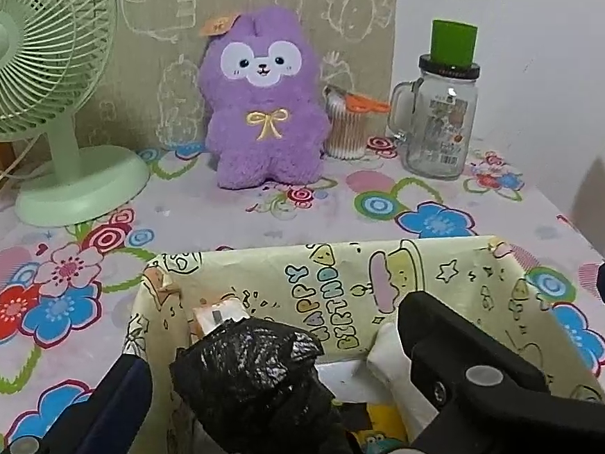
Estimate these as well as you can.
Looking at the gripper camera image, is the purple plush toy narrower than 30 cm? yes
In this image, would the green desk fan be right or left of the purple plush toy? left
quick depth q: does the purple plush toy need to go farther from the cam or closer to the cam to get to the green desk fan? closer
